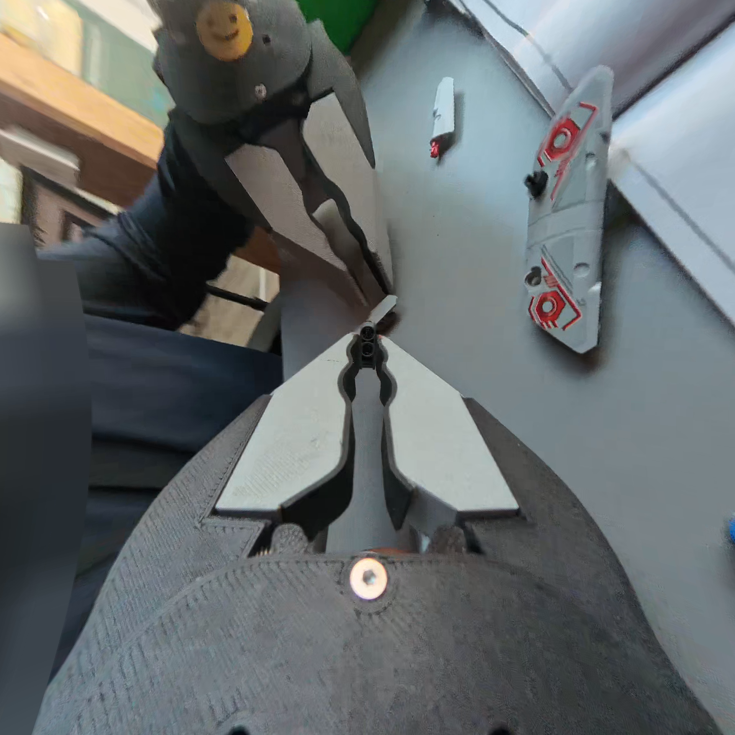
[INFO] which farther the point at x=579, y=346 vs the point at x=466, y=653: The point at x=579, y=346.
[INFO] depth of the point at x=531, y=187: 104 mm.
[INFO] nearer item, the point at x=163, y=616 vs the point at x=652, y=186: The point at x=163, y=616.
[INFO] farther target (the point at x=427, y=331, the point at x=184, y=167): The point at x=184, y=167.
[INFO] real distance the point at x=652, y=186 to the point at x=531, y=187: 32 mm.
